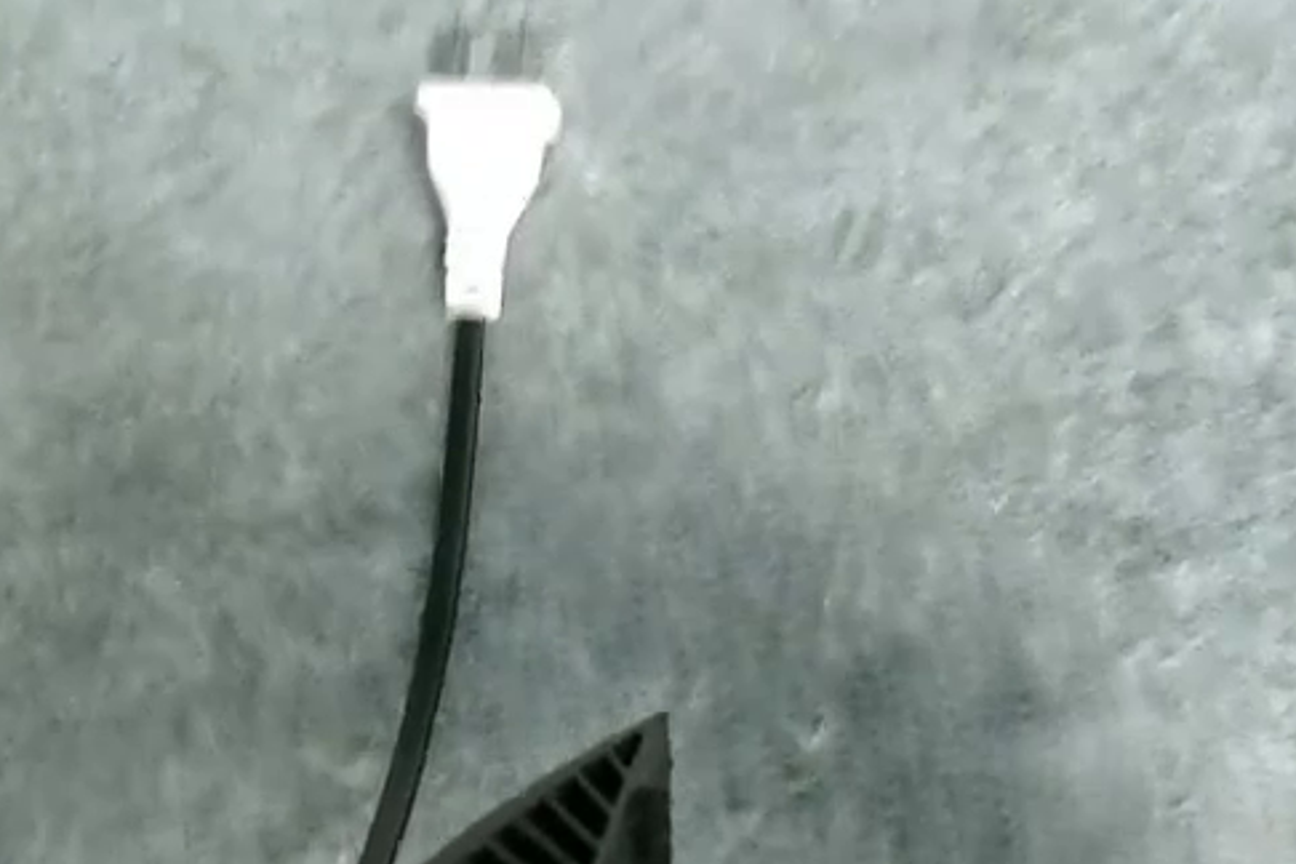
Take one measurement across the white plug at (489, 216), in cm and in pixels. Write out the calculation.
Actual size ~ 4.3 cm
Edge pixels: (489, 81), (489, 321)
Size in pixels = 321 - 81 = 240 px
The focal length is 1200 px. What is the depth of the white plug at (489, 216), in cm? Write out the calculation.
Distance = focal length * actual size / size in pixels = 1200 * 4.3 / 240 = 21.5 cm
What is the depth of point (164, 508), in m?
0.22
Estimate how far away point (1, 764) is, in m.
0.22
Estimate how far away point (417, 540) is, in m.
0.21
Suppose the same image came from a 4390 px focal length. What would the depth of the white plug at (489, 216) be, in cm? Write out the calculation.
Distance = focal length * actual size / size in pixels = 4390 * 4.3 / 240 = 78.7 cm
